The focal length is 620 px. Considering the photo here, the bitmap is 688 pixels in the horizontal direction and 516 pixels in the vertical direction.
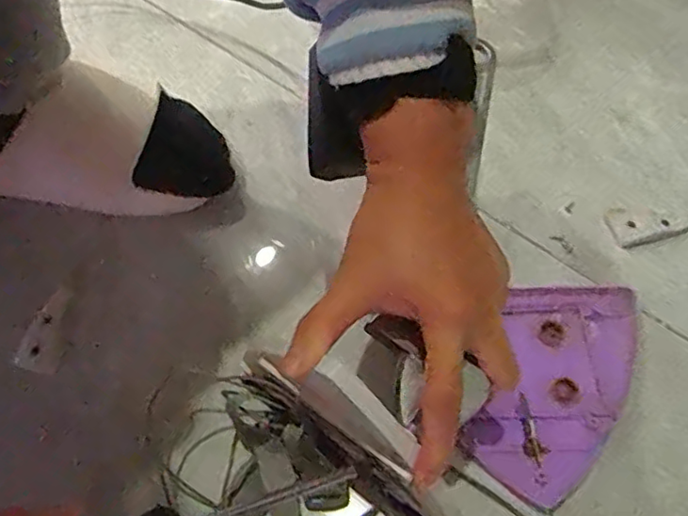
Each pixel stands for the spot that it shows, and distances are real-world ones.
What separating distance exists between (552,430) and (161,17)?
0.513 metres

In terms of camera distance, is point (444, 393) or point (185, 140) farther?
point (185, 140)

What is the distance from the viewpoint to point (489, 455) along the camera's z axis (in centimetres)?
36.7

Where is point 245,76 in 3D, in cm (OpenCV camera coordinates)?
(-8.9, -16.3, 55.5)

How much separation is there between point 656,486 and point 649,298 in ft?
0.413

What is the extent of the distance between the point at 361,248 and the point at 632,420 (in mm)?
221

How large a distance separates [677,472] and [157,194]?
0.388 metres

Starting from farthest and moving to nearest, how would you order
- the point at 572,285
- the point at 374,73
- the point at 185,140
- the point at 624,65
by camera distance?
the point at 624,65, the point at 185,140, the point at 572,285, the point at 374,73

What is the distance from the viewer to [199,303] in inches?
17.91

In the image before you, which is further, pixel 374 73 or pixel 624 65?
pixel 624 65

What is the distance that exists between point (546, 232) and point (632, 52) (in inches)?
8.81

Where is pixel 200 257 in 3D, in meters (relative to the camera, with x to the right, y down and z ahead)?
(-0.109, 0.000, 0.464)

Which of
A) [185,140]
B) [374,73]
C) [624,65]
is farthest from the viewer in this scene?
[624,65]

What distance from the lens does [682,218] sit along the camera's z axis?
461 mm

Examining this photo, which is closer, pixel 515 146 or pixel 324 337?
pixel 324 337

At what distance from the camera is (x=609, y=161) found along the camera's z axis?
0.498 metres

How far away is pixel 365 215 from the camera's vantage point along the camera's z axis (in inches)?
11.45

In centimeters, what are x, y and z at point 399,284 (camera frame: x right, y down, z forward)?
(2.5, 1.2, 28.1)

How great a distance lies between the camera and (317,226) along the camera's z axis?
472mm

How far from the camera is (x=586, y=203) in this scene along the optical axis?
47.2cm

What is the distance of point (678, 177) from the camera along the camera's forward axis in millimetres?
488

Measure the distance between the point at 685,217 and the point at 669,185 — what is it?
0.032m

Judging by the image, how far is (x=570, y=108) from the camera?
52.3 cm
